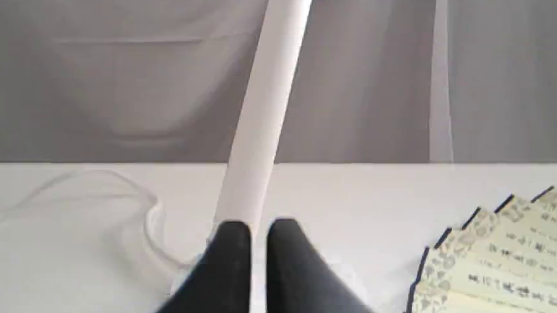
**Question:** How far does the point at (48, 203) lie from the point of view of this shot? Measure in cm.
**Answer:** roughly 60.7 cm

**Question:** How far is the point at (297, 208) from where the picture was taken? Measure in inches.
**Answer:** roughly 24.0 in

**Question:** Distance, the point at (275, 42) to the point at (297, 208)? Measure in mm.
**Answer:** roughly 283 mm

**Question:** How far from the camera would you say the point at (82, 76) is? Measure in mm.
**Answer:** roughly 1412 mm

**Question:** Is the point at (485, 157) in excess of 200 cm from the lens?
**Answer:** no

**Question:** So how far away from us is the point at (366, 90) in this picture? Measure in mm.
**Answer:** roughly 1422 mm

